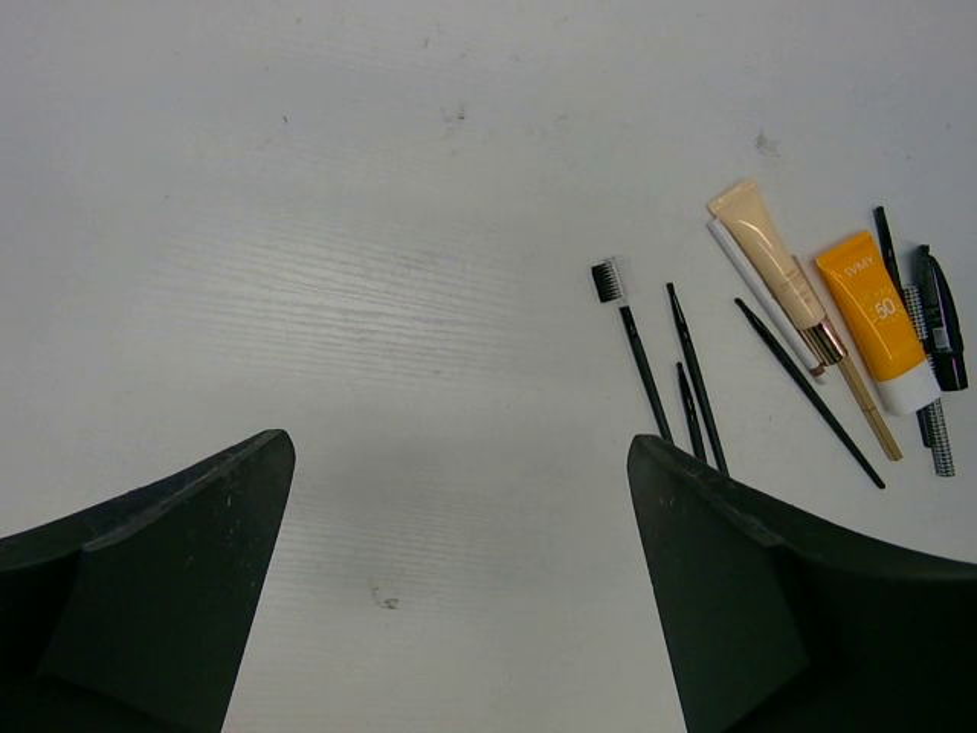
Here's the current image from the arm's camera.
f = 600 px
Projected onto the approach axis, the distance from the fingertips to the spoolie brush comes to 0.152 meters.
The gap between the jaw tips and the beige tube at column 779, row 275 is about 0.288 meters.
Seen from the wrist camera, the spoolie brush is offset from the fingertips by 0.096 meters right.
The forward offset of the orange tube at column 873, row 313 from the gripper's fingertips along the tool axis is 0.182 meters.
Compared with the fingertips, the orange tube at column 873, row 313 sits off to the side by 0.247 meters right.
